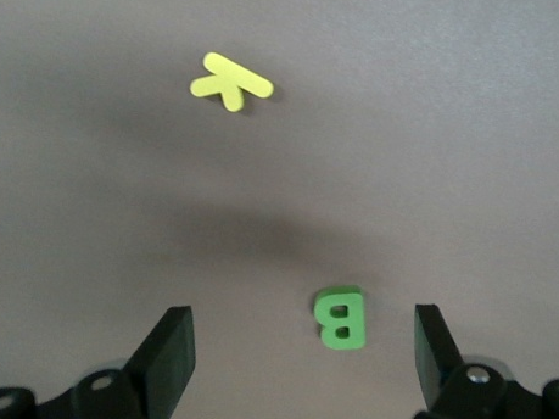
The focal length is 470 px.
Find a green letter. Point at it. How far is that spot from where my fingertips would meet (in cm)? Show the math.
Where the fingertips would meet: pixel (304, 321), depth: about 16.4 cm
Green letter: pixel (339, 308), depth: about 24.0 cm
Ahead = object depth - fingertip depth = 24.0 - 16.4 = 7.6 cm
Right of the fingertips: about 1.3 cm
Down from the fingertips: about 2.2 cm
Distance = sqrt(ahead^2 + right^2 + down^2) = sqrt(7.6^2 + 1.3^2 + 2.2^2) = 8.0 cm
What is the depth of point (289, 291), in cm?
24.0
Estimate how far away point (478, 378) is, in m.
0.107
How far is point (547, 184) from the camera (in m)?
0.235
